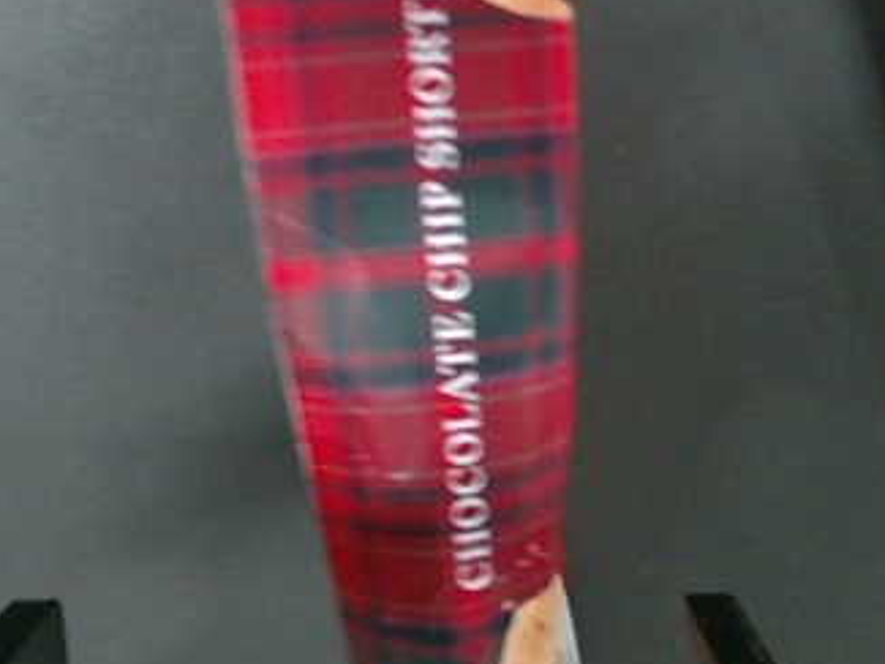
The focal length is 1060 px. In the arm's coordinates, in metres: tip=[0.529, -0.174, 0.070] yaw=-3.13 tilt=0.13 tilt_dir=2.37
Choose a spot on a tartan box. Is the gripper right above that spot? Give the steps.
Tartan box: pixel (423, 278)
Spot straight below the gripper: (365, 599)
Offset right in the picture ≈ 0.007 m
Offset up in the picture ≈ 0.062 m
Picture right, in the arm's axes = (cos(yaw), sin(yaw)) = (cos(-3.13), sin(-3.13)) = (-1.000, -0.012)
Picture up, in the arm's axes = (-sin(yaw), cos(yaw)) = (0.012, -1.000)
Move = offset right × picture right + offset up × picture up = 0.007 × (-1.000, -0.012) + 0.062 × (0.012, -1.000) = (-0.006, -0.062) m
New position = tip + move = (0.529, -0.174) + (-0.006, -0.062) = (0.523, -0.236) m
Length of the move = √((-0.006)² + (-0.062)²) = 0.062 m
Lined up (within 0.02 m)? 0.062 ≥ 0.02, so no
